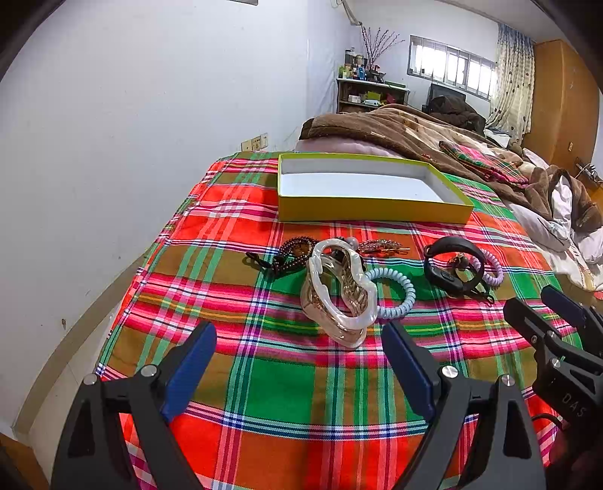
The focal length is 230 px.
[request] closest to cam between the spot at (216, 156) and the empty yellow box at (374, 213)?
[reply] the empty yellow box at (374, 213)
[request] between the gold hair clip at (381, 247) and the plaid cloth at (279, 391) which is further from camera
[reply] the gold hair clip
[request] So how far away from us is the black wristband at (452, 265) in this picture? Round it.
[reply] about 22 centimetres
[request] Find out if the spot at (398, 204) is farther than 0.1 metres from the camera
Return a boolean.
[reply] true
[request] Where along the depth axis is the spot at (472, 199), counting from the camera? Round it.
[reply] about 34 centimetres
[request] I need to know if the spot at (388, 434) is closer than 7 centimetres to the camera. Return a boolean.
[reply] false
